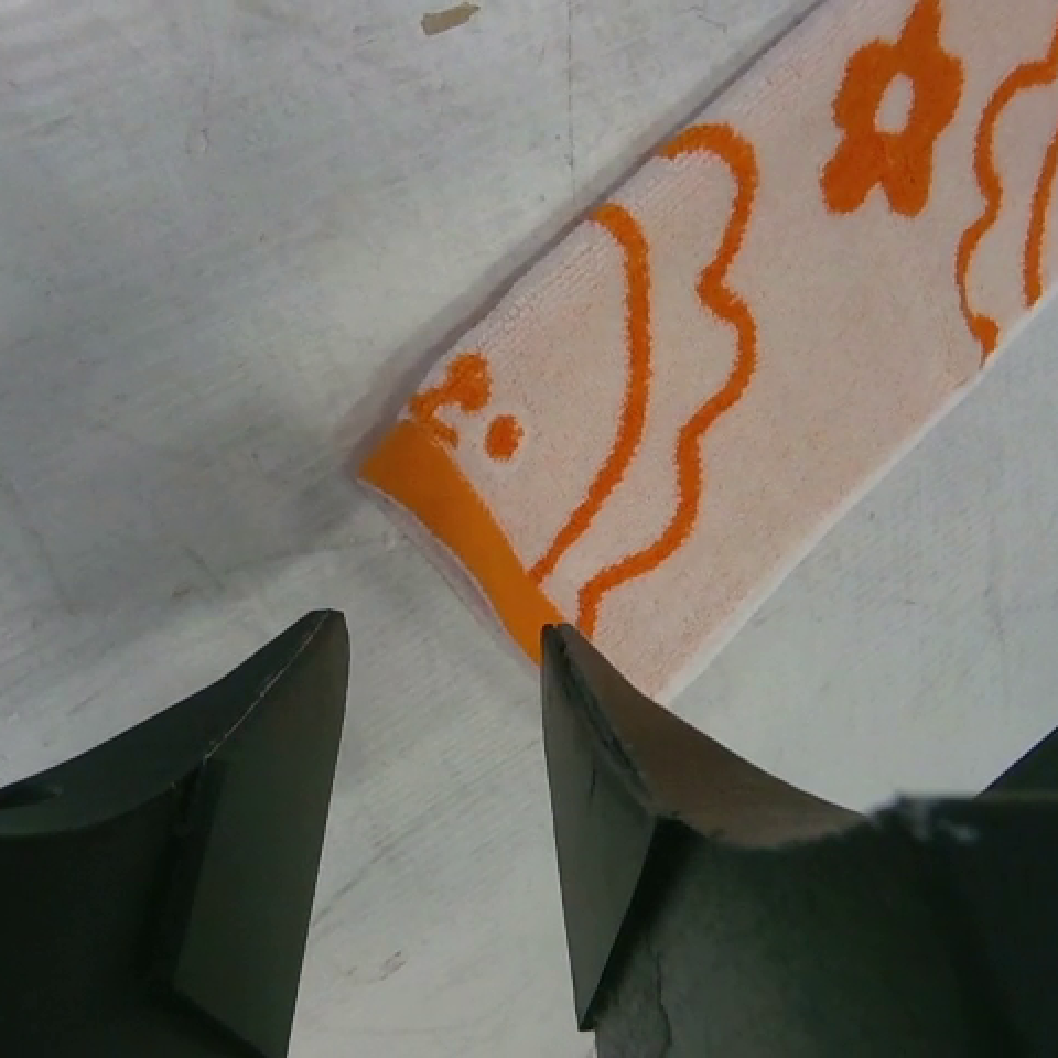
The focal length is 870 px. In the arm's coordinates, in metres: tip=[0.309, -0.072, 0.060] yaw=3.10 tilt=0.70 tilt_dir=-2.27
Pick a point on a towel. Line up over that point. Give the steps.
Towel: at (754, 325)
Spot straight below the gripper: (347, 547)
Gap right in the image ≈ 0.106 m
Gap up in the image ≈ 0.044 m
Image right, in the arm's axes = (cos(yaw), sin(yaw)) = (cos(3.10), sin(3.10)) = (-0.999, 0.042)
Image up, in the arm's axes = (-sin(yaw), cos(yaw)) = (-0.042, -0.999)
Move = gap right × image right + gap up × image up = 0.106 × (-0.999, 0.042) + 0.044 × (-0.042, -0.999) = (-0.108, -0.040) m
Target = tip + move = (0.309, -0.072) + (-0.108, -0.040) = (0.201, -0.112) m
Length of the move = √((-0.108)² + (-0.040)²) = 0.115 m
Lined up before the move (within 0.02 m)? 0.115 ≥ 0.02, so no
